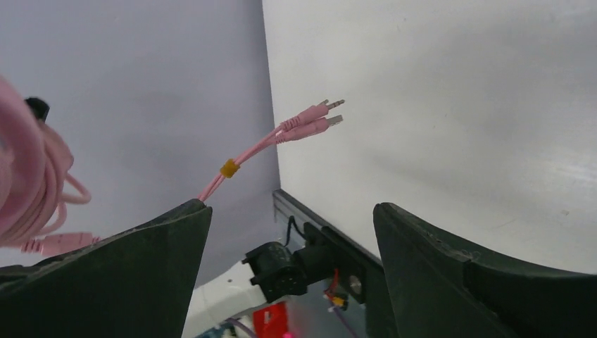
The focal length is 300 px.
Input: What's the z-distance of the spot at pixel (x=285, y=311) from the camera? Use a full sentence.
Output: The range from the camera to the spot at pixel (x=285, y=311) is 90.9 centimetres.
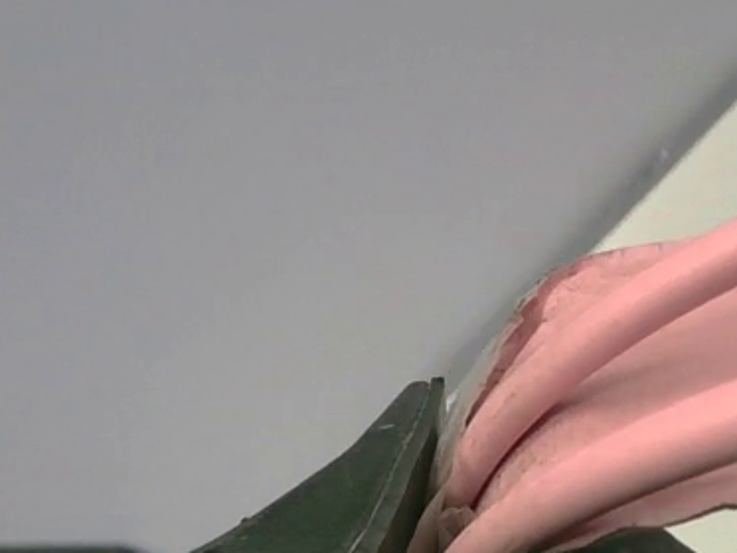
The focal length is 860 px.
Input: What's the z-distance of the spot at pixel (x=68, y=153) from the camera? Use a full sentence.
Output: The range from the camera to the spot at pixel (x=68, y=153) is 62.2 centimetres.
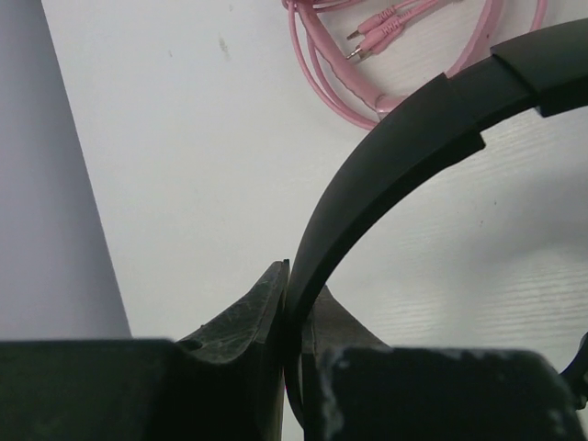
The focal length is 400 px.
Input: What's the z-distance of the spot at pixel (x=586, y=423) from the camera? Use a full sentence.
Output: The range from the camera to the spot at pixel (x=586, y=423) is 28.1 centimetres.
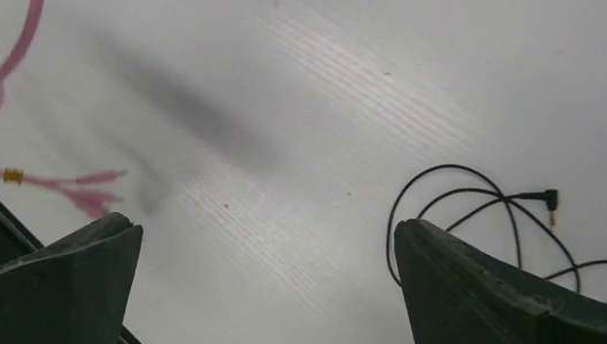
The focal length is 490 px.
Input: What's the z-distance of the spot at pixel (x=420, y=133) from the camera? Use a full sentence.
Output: The range from the camera to the spot at pixel (x=420, y=133) is 36.5 centimetres.
